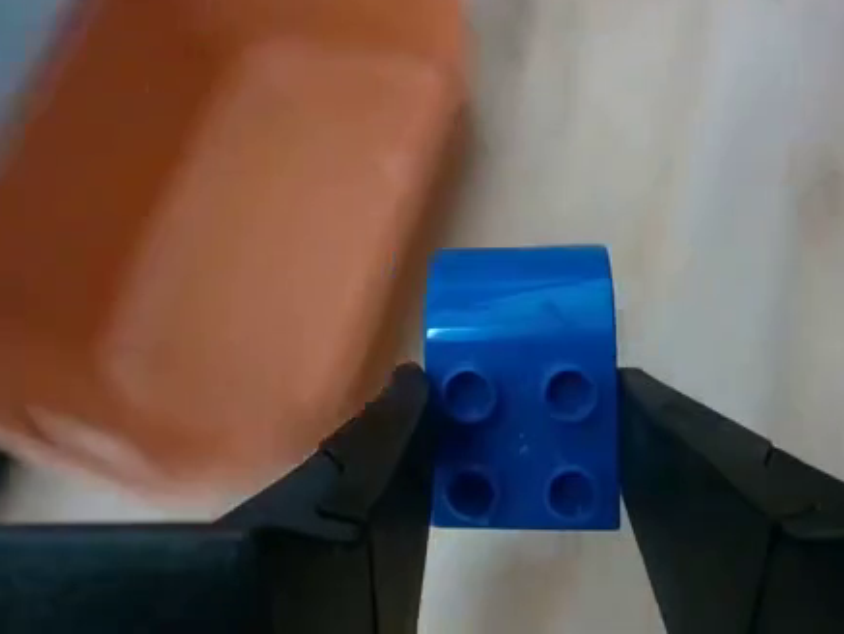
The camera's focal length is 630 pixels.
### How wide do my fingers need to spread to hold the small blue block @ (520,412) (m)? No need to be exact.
0.03 m.

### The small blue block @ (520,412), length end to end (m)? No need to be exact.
0.05 m.

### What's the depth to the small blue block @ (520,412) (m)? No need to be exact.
0.10 m.

